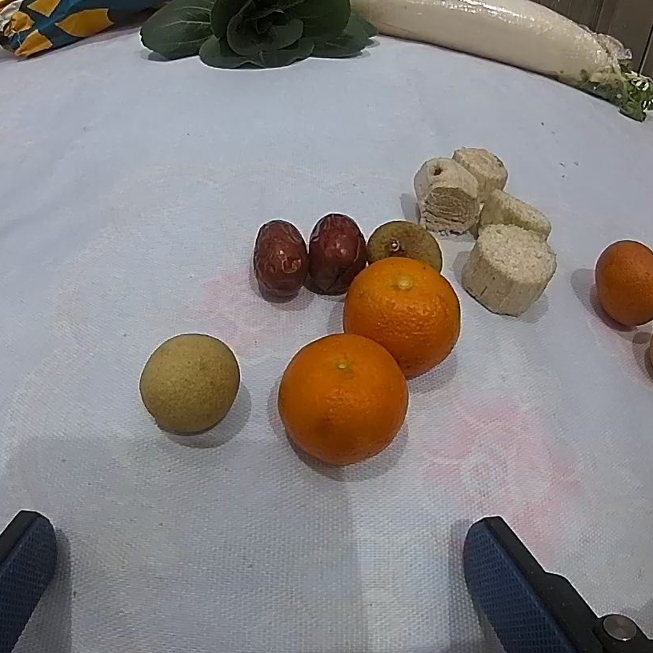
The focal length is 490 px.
[request] Tapping the tan longan seen at column 190, row 385 on its left side as the camera sees it: will that move the tan longan seen at column 190, row 385 away from the mandarin seen at column 342, row 399?
[reply] no
[request] Starting above the mandarin seen at column 342, row 399, does the gripper need to move left in the image to reach the small orange seen at column 630, row 283?
[reply] no
[request] Told to pick the object farther left in the photo, which should the robot choose: the small orange seen at column 630, row 283 or the tan longan seen at column 190, row 385?
[reply] the tan longan
